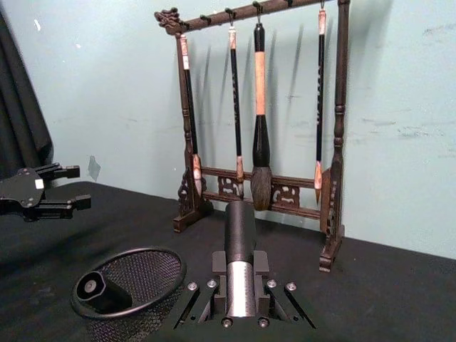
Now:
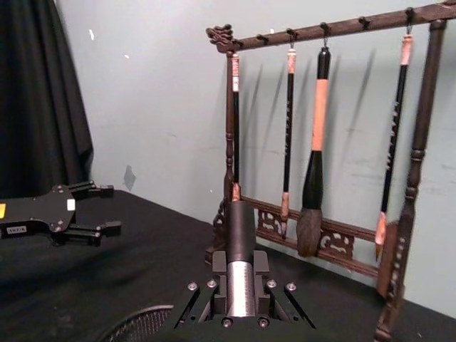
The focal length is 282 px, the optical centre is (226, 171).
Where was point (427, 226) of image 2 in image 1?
[356, 172]
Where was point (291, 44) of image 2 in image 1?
[231, 22]
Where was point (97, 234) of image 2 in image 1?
[69, 207]
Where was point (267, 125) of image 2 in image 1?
[219, 100]
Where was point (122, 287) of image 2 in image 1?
[97, 259]
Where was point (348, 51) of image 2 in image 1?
[280, 27]
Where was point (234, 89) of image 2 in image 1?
[185, 67]
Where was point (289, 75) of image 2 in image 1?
[232, 50]
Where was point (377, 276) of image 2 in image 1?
[319, 217]
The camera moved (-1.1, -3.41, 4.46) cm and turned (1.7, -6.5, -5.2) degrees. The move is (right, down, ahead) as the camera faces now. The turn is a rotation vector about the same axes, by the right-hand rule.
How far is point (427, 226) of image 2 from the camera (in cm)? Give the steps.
Match in image 1: (356, 172)
Lens distortion: small
With the camera's turn undone = (356, 172) rotated by (-1.7, 6.5, 5.2) degrees = (396, 195)
Shift in x = 396 - 427 = -31 px
Pixels from centre = 396 - 226 = 170 px
Depth = (focal length × move right - pixels from centre × move ahead) / shift = (282 × (-1.1) - 170 × 4.46) / (-31) = (-310.2 - 758.2) / (-31) = -1068.4 / (-31) = 34.5 cm
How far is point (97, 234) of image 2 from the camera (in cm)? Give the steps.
Match in image 1: (69, 207)
Lens distortion: small
With the camera's turn undone = (69, 207) rotated by (-1.7, 6.5, 5.2) degrees = (105, 201)
Shift in y = 201 - 234 = -33 px
Pixels from centre = 201 - 171 = 30 px
Depth = (focal length × move down - pixels from centre × move ahead) / shift = (282 × (-3.41) - 30 × 4.46) / (-33) = (-961.62 - 133.8) / (-33) = -1095.42 / (-33) = 33.2 cm
